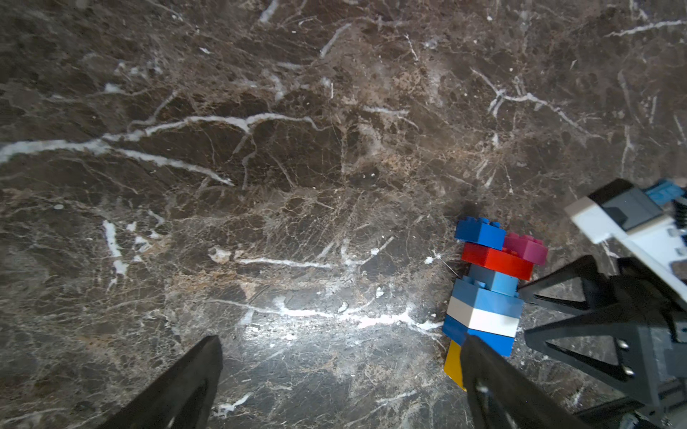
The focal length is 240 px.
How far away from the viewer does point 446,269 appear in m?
0.262

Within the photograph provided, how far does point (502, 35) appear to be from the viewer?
266 mm

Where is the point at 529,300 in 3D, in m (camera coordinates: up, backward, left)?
(-0.092, -0.278, -0.218)

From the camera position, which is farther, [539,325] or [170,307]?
[539,325]

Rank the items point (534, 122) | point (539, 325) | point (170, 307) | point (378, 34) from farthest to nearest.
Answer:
point (539, 325) > point (534, 122) > point (378, 34) > point (170, 307)

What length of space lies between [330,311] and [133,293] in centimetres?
15.8

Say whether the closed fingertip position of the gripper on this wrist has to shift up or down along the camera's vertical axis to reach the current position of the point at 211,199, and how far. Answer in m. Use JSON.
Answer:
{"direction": "up", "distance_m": 0.062}

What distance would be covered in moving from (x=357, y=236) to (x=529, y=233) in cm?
22.2

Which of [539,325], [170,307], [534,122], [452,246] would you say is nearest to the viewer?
[170,307]

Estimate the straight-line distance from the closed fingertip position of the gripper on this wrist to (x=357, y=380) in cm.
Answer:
17.9

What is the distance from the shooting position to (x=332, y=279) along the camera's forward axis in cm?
22.6

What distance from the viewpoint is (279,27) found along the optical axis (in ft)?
0.660

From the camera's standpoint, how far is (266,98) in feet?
0.660

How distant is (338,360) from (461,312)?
134 millimetres

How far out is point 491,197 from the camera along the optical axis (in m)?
0.274

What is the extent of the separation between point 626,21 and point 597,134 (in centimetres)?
14.8

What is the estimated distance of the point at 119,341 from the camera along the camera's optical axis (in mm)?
182

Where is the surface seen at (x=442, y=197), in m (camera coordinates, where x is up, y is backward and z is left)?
(0.018, -0.255, -0.107)

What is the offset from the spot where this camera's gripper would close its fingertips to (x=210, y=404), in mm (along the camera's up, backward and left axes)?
(-14, 8, 47)

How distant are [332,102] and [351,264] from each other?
0.141 m

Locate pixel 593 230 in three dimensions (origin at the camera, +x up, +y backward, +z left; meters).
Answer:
(-0.012, -0.199, -0.210)

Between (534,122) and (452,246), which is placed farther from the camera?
(534,122)

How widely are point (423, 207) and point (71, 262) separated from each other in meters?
0.292

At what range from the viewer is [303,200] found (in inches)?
8.45

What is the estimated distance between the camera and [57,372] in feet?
0.567

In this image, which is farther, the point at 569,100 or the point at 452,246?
the point at 569,100

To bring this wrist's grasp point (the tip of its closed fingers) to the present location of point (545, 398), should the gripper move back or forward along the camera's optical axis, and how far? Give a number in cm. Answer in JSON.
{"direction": "back", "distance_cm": 3.1}
